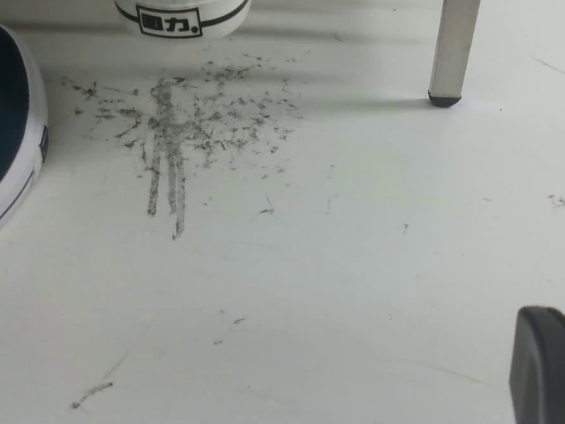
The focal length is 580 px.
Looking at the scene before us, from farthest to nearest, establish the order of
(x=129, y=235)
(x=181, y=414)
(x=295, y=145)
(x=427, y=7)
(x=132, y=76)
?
(x=427, y=7) → (x=132, y=76) → (x=295, y=145) → (x=129, y=235) → (x=181, y=414)

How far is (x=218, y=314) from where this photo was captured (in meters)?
0.266

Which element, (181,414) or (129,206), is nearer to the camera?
(181,414)

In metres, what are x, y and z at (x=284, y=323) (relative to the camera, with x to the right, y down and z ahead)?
(0.001, 0.050, 0.261)

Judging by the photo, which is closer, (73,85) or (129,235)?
(129,235)

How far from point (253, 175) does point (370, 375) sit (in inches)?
5.48

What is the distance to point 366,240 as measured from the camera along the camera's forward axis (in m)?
0.295

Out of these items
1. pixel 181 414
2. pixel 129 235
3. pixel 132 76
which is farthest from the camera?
pixel 132 76

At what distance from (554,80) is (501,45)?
0.182 feet

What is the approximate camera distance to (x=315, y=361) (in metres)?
0.247

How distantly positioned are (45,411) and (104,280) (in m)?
0.065

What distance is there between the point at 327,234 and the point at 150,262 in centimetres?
8.9

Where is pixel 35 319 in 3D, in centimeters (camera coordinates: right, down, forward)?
(-10.9, 4.8, 26.6)

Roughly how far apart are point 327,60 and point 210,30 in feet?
0.465

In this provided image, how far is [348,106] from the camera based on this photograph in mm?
380

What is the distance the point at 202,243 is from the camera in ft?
0.972

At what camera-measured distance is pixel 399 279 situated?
277 millimetres

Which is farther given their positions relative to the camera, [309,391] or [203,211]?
[203,211]

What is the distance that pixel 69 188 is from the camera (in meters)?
0.327

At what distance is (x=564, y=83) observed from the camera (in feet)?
1.304

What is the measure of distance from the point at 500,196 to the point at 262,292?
0.480 ft

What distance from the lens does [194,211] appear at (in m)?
0.313

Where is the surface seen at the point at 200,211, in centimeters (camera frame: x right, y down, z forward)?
(-4.3, 0.0, 31.3)
